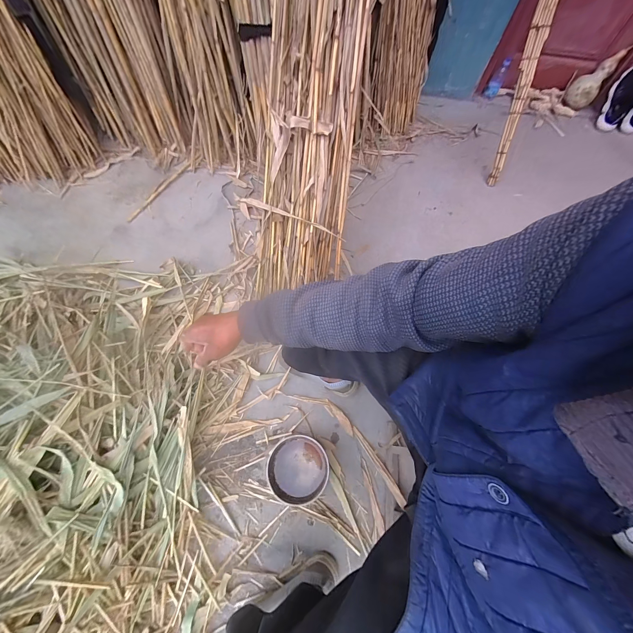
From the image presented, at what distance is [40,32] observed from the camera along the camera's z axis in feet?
3.125

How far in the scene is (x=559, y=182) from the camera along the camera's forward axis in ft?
3.953

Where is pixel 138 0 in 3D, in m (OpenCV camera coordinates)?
(-0.607, -1.078, 0.933)

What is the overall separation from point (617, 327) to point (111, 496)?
89.0 centimetres

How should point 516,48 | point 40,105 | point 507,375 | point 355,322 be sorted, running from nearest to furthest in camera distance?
point 507,375 → point 355,322 → point 40,105 → point 516,48

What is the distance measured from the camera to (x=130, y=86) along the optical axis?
1.096 metres

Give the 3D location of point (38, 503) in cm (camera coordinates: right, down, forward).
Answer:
(-58.5, 39.3, 57.6)

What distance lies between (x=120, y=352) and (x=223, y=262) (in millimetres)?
443

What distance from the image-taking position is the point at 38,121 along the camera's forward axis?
103.6cm

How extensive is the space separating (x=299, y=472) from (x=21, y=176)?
5.186 ft

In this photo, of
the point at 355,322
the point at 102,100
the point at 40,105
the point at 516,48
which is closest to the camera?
the point at 355,322

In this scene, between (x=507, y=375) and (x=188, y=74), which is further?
(x=188, y=74)

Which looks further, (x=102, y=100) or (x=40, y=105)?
(x=102, y=100)

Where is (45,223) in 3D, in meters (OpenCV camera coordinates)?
(-1.084, -0.372, 1.097)

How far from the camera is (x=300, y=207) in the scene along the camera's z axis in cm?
72.2

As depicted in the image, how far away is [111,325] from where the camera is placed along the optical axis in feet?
2.515

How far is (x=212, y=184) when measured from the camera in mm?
1192

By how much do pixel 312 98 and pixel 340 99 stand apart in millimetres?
71

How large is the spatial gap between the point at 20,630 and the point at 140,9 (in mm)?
1717

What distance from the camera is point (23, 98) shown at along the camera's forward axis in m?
0.981

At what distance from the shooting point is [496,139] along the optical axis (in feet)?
4.295

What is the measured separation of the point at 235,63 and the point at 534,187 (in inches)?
52.11

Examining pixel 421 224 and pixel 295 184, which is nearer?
pixel 295 184
